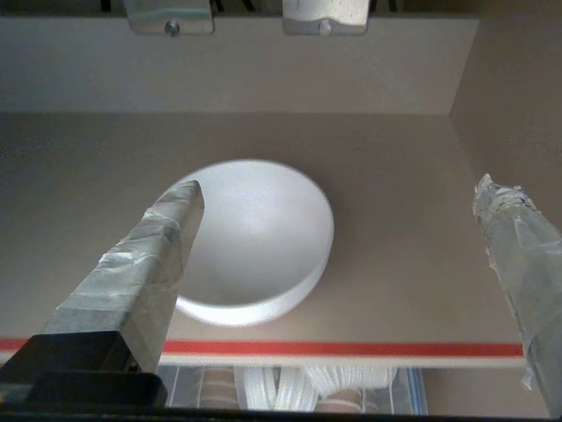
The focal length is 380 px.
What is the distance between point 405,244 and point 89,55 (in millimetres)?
353

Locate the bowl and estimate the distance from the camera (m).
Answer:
(264, 234), 0.288 m

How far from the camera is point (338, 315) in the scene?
256mm

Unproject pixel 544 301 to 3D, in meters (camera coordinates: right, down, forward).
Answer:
(0.058, 0.020, 0.078)

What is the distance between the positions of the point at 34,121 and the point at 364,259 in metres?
0.388

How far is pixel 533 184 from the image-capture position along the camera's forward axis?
0.766ft

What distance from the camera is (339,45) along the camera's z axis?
35.8cm

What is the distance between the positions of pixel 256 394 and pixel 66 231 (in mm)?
258

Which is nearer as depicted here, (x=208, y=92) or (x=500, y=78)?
(x=500, y=78)

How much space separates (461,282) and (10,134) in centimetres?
46.3

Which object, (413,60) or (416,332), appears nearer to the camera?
(416,332)

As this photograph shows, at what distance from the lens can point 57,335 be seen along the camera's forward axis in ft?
0.240

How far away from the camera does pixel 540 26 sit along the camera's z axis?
23.1 centimetres

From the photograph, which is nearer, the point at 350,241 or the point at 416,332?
the point at 416,332

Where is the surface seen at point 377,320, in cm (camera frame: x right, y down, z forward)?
(6.6, 7.4, 25.1)

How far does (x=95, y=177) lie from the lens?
1.199 feet

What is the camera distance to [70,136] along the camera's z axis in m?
0.411

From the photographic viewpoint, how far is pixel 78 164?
0.380 meters
